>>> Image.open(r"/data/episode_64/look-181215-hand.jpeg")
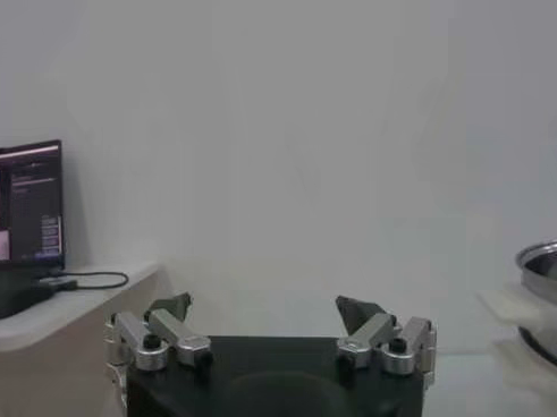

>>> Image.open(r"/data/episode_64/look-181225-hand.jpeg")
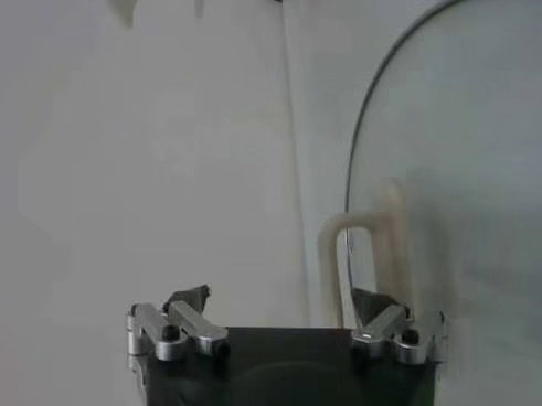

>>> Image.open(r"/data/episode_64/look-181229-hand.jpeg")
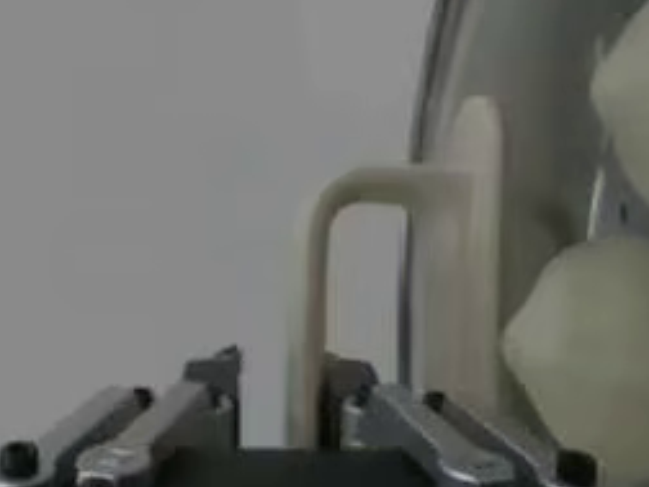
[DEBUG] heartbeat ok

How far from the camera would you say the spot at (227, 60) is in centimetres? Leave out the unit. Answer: 47.3
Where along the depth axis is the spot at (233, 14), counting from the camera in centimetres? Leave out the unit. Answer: 47.3
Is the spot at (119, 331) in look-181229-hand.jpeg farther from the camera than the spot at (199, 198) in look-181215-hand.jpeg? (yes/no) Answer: No
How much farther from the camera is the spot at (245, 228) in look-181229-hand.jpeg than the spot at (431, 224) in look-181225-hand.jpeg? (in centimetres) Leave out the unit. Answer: 27.9
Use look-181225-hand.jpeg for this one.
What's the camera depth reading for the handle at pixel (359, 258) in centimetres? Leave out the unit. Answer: 33.7
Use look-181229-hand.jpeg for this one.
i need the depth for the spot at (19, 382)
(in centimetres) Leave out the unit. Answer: 49.1
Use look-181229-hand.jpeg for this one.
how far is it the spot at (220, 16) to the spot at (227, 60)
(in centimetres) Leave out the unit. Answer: 2.6
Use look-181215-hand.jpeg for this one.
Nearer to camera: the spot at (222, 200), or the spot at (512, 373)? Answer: spot at (512, 373)
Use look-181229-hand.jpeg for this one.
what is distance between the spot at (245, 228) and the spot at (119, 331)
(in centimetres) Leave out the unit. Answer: 9.6
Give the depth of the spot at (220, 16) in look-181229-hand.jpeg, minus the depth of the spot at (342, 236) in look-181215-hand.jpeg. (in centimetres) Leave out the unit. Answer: -19.4
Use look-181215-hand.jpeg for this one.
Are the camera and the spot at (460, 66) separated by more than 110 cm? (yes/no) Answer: No
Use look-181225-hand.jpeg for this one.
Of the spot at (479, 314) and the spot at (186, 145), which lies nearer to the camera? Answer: spot at (479, 314)
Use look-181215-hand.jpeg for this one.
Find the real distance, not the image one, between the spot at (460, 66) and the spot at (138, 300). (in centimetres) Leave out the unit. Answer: 70.6
